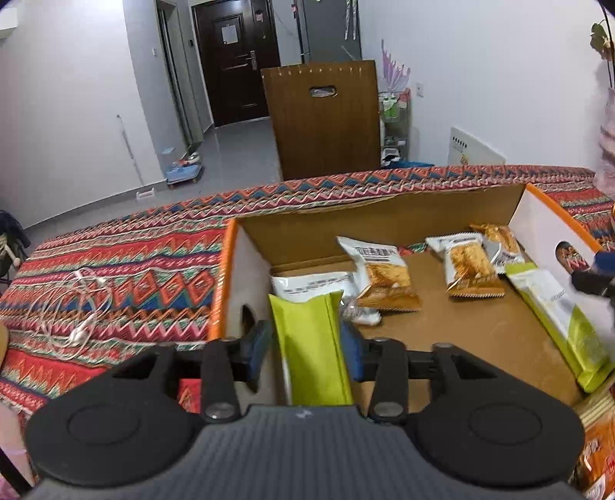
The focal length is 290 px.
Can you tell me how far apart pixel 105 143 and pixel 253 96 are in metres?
2.57

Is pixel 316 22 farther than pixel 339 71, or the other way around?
pixel 316 22

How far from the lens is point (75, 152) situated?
195.1cm

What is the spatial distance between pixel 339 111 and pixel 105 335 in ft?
3.04

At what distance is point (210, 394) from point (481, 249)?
0.26m

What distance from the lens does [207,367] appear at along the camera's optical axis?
0.08 m

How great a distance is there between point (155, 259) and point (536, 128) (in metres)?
1.10

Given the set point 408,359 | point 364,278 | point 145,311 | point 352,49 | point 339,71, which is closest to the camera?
point 408,359

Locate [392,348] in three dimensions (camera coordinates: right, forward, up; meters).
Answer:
(0.031, 0.095, -0.033)

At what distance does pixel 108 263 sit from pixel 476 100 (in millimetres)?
1360

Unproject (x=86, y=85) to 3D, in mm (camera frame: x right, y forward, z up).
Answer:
(-1901, 1599, 1485)

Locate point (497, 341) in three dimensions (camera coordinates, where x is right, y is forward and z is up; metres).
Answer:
(0.158, 0.191, -0.070)

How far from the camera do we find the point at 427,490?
0.03 meters

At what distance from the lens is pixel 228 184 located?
2.29 meters

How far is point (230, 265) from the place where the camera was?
198 millimetres

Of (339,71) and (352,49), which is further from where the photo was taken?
(352,49)

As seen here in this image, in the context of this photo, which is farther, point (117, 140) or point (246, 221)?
point (117, 140)

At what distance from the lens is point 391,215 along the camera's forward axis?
263mm

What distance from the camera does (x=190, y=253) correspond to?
1.083 feet

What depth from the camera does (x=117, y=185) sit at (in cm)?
228.1

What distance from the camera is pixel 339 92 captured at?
859mm

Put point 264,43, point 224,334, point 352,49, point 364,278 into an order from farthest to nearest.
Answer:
1. point 264,43
2. point 352,49
3. point 364,278
4. point 224,334

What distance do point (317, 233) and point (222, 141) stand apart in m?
3.61
